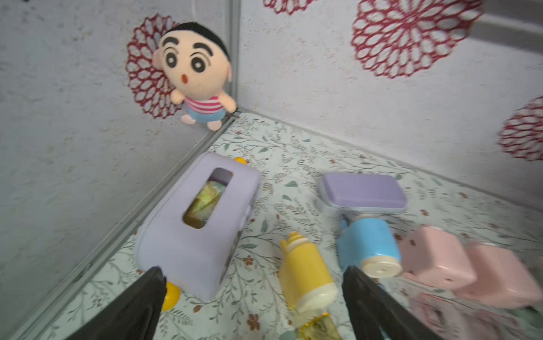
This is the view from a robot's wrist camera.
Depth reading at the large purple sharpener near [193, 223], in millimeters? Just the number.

242

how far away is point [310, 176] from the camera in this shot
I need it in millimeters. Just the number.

438

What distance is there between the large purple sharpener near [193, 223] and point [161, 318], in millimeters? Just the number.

125

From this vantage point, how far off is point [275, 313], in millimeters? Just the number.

263

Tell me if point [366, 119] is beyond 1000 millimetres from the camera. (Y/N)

N

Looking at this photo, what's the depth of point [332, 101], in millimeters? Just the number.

525

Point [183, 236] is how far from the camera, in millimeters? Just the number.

217

